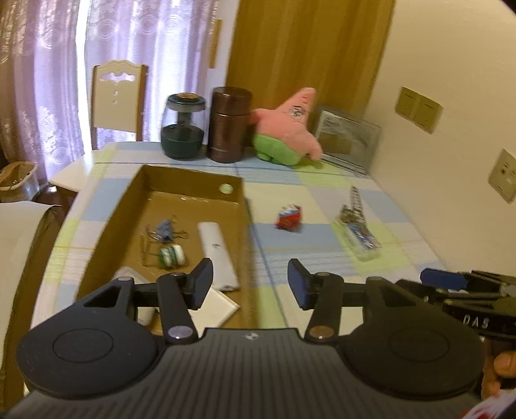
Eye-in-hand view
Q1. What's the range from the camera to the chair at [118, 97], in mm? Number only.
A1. 1034

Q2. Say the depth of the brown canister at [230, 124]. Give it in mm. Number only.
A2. 591

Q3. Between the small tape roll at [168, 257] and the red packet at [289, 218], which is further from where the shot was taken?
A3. red packet

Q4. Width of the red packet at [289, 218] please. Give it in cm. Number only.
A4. 5.0

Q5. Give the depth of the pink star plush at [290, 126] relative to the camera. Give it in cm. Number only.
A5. 61.8

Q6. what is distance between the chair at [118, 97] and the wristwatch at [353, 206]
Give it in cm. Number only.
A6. 121.3

